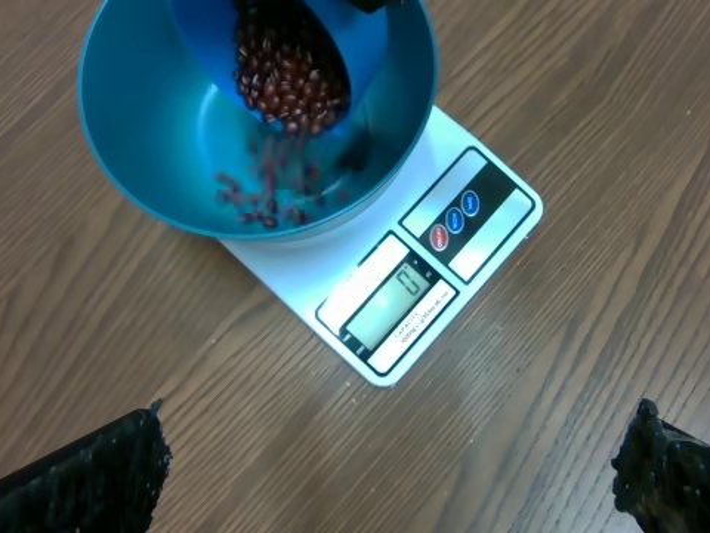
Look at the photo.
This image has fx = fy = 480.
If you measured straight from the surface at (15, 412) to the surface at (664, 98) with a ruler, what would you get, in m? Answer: 0.464 m
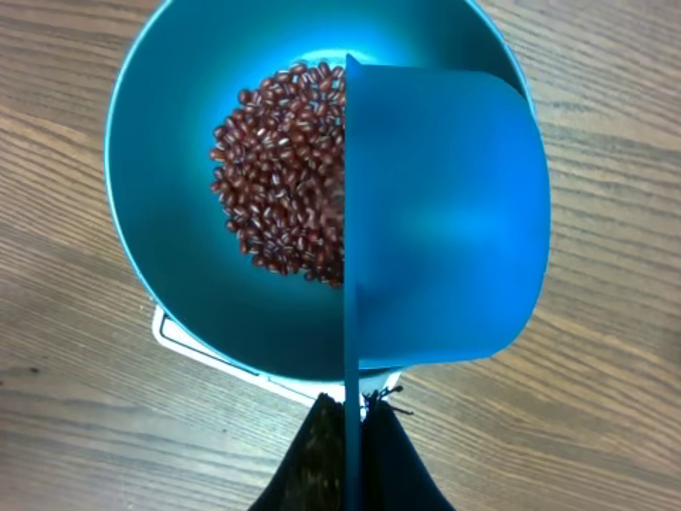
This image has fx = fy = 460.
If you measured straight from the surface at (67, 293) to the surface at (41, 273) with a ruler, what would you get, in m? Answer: 0.021 m
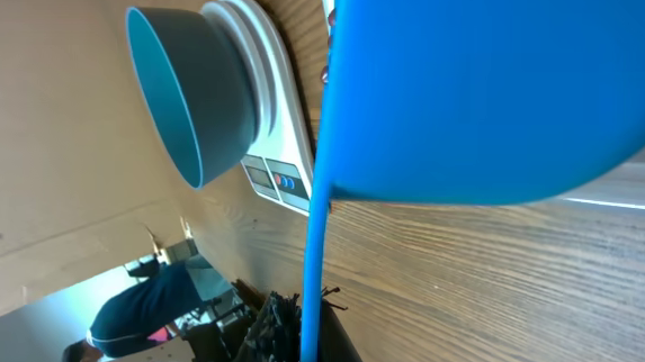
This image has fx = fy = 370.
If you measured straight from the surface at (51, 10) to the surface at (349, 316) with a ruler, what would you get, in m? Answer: 1.041 m
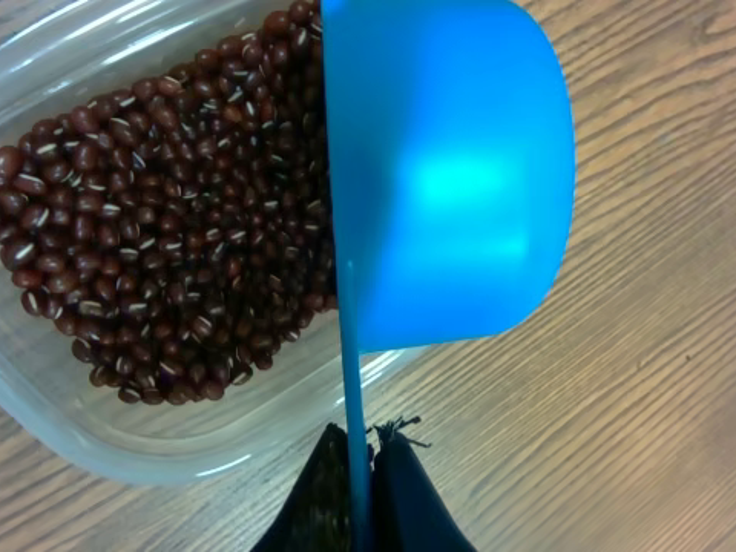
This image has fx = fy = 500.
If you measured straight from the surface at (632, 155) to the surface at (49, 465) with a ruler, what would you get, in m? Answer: 0.305 m
